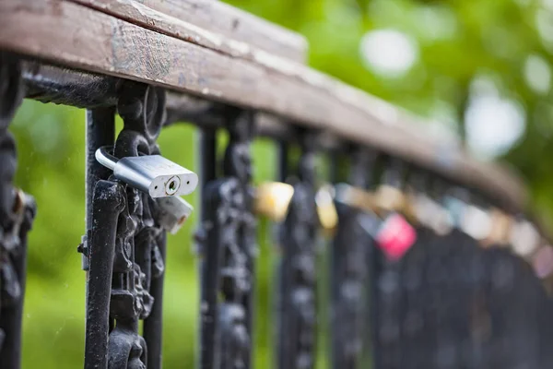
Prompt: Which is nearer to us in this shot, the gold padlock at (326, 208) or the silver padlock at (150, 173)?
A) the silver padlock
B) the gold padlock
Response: A) the silver padlock

